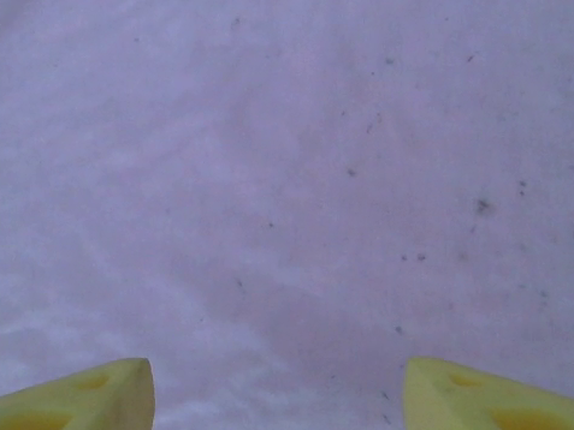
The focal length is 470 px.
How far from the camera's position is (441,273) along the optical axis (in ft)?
0.587

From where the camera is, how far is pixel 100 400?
72 millimetres

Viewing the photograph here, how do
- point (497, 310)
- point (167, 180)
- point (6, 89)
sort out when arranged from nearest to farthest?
1. point (497, 310)
2. point (167, 180)
3. point (6, 89)

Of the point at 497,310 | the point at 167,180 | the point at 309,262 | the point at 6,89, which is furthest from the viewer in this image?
the point at 6,89

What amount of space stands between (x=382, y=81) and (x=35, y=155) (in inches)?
7.04

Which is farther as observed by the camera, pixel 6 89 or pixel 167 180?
pixel 6 89

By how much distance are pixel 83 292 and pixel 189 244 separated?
0.192 ft

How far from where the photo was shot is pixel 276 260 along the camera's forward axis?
0.647 ft

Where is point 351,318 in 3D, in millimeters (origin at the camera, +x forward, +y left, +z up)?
(185, -25, -40)

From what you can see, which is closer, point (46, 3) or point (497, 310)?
point (497, 310)

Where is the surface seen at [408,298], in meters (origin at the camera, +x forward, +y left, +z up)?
(0.181, -0.046, -0.032)

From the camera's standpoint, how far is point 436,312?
6.98 inches

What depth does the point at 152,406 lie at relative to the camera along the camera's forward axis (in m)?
0.095

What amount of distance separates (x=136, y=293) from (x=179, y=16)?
0.449ft

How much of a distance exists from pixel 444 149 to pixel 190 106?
11.6cm

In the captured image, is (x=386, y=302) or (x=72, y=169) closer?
(x=386, y=302)

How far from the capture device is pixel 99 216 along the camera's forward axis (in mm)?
224

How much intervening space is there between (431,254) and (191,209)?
0.104 meters

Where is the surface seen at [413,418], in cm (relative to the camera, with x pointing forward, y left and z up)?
(9.0, -2.4, -3.8)

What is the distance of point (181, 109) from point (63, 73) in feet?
0.253

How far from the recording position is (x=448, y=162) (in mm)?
184

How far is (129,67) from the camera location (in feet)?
0.765

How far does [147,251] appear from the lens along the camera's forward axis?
0.214m
